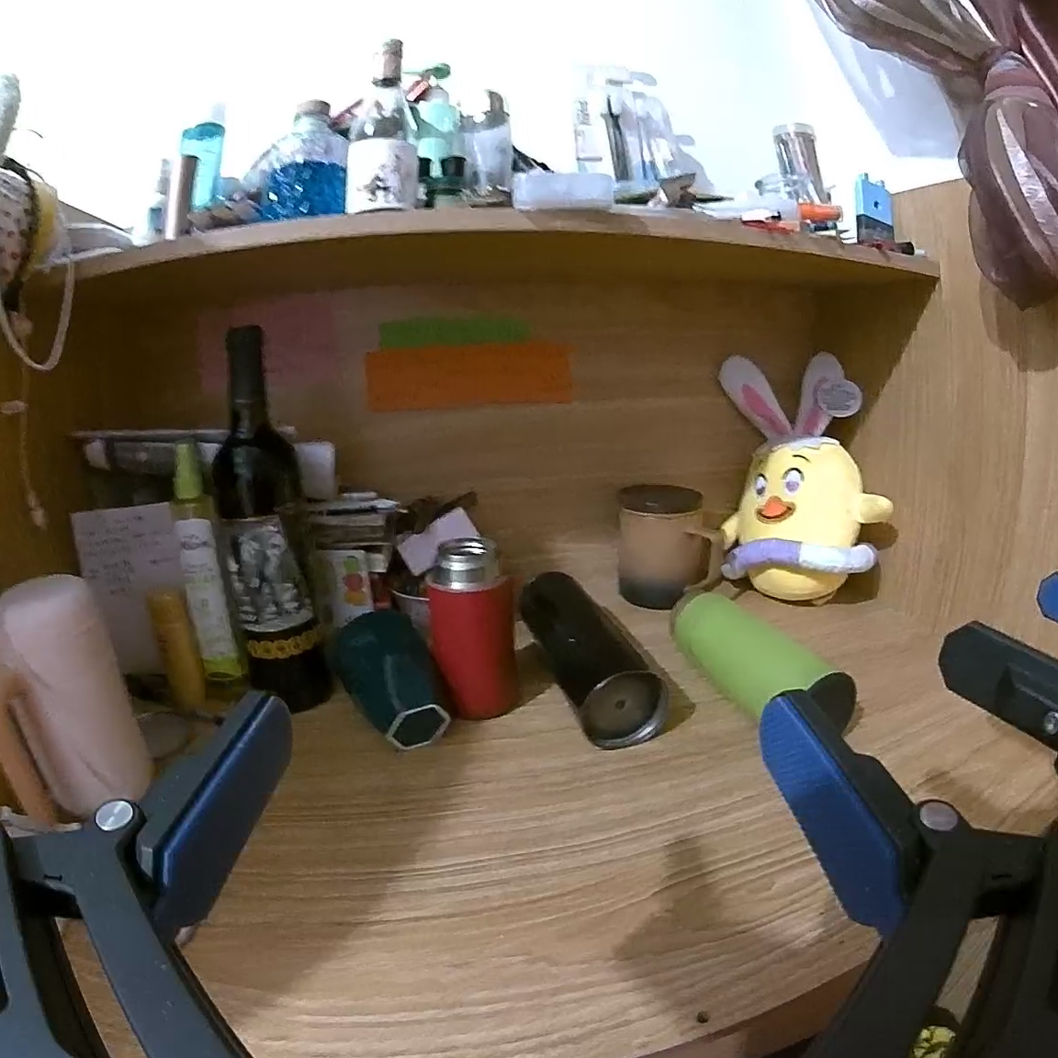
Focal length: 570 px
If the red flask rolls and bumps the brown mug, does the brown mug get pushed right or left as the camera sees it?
right
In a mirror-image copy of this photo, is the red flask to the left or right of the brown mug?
right
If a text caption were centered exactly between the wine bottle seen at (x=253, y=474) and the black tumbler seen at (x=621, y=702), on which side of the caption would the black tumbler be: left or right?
right
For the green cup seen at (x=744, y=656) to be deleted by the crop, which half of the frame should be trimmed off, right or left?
right
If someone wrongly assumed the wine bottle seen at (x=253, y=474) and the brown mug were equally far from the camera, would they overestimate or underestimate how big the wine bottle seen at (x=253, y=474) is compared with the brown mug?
overestimate
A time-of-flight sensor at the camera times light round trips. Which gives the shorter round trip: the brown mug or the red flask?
the red flask
